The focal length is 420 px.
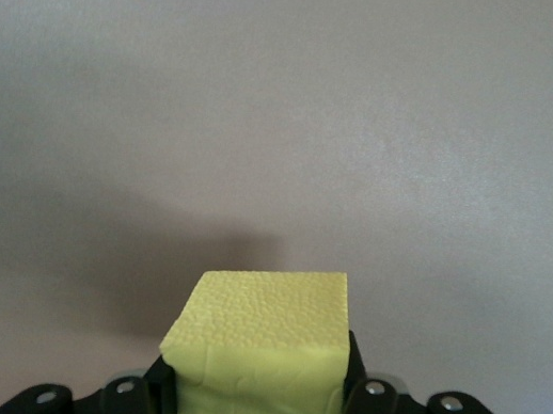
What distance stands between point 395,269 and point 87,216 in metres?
0.171

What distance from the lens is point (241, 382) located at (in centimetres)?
12.1

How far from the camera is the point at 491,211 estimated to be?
23.7 centimetres

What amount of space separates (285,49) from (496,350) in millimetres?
224

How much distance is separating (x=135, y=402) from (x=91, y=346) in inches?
5.49

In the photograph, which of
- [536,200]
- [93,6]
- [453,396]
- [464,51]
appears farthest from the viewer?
[536,200]

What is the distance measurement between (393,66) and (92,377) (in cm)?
23.6

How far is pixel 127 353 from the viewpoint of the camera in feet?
0.761

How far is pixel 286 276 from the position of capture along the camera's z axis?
6.44 inches

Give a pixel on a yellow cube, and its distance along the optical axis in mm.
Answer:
(258, 356), 119 mm

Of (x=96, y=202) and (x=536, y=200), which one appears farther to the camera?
(x=536, y=200)

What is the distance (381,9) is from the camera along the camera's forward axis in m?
0.208

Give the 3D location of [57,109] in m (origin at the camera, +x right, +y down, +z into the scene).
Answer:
(-0.106, -0.047, 0.203)

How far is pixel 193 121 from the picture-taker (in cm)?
21.0

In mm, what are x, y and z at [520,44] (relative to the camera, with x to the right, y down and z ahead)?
(133, -89, 219)

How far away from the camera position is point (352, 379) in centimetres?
12.2

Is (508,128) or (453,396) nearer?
(453,396)

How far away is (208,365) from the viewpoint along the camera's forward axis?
0.400 feet
